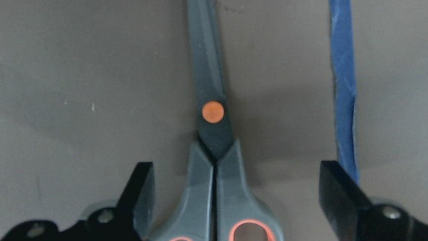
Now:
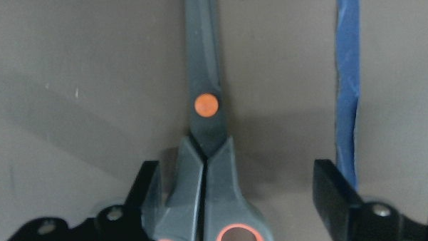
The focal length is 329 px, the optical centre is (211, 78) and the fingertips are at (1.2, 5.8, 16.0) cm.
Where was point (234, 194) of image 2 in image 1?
[244, 193]
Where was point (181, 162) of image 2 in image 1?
[193, 165]
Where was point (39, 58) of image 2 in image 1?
[52, 68]
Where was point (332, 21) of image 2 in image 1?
[326, 26]
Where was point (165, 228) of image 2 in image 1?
[181, 226]
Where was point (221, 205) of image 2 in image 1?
[232, 203]
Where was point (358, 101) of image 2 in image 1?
[355, 100]
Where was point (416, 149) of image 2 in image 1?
[412, 141]
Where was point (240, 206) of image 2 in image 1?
[249, 203]
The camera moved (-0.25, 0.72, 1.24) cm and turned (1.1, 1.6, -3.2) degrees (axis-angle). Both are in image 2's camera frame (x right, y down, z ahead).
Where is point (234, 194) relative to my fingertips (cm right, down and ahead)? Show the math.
Same point in image 1: (244, 193)
Lens distortion: small
Corrected for the turn = (244, 193) rotated by (-1.1, -1.6, 3.2) degrees = (228, 201)
Parallax in y = 201 − 194 = 7 px, too small to triangulate
Depth ≈ 15.0 cm
Right of the camera = (x − centre x) × depth / focal length = (234 − 211) × 15.0 / 329 = 1.0 cm
Down from the camera = (y − centre y) × depth / focal length = (194 − 78) × 15.0 / 329 = 5.3 cm
Offset = (right, down, depth) − fingertips = (1.0, 5.3, 15.0) − (1.2, 5.8, 16.0) = (-0.2, -0.5, -1.0) cm
Between the fingers? yes
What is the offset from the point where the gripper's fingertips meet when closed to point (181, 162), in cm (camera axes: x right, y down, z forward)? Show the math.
Same point in image 1: (193, 165)
Lens distortion: small
Corrected for the turn = (193, 165) rotated by (-1.1, -1.6, 3.2) degrees = (179, 171)
Parallax in y = 171 − 162 = 9 px, too small to triangulate
Depth ≈ 15.1 cm
Right of the camera = (x − centre x) × depth / focal length = (181 − 211) × 15.1 / 329 = -1.4 cm
Down from the camera = (y − centre y) × depth / focal length = (162 − 78) × 15.1 / 329 = 3.9 cm
Offset = (right, down, depth) − fingertips = (-1.4, 3.9, 15.1) − (1.2, 5.8, 16.0) = (-2.6, -1.9, -0.9) cm
Between the fingers? no
